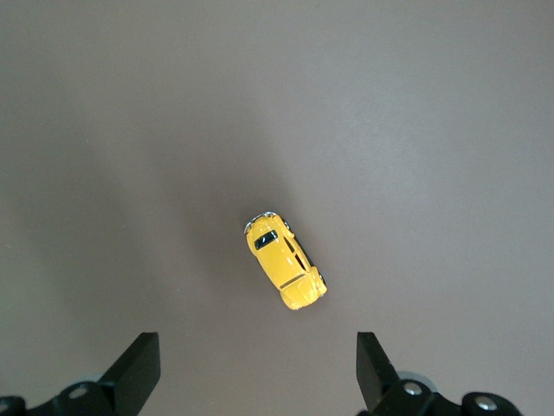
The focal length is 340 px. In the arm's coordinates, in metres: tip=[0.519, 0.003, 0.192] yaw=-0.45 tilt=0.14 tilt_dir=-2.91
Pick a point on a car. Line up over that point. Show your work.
Car: at (286, 261)
Where the gripper would land: (288, 243)
Gap right in the image: about -0.002 m
Gap up in the image: about -0.016 m
Image right, in the arm's axes = (cos(yaw), sin(yaw)) = (cos(-0.45), sin(-0.45)) = (0.900, -0.435)
Image up, in the arm's axes = (-sin(yaw), cos(yaw)) = (0.435, 0.900)
Move = gap right * image right + gap up * image up = -0.002 * (0.900, -0.435) + (-0.016) * (0.435, 0.900) = (-0.009, -0.014) m
New position = tip + move = (0.519, 0.003) + (-0.009, -0.014) = (0.510, -0.011) m
Length of the move = sqrt((-0.009)^2 + (-0.014)^2) = 0.017 m
Already lined up (within 0.02 m)? 0.017 < 0.02, so yes
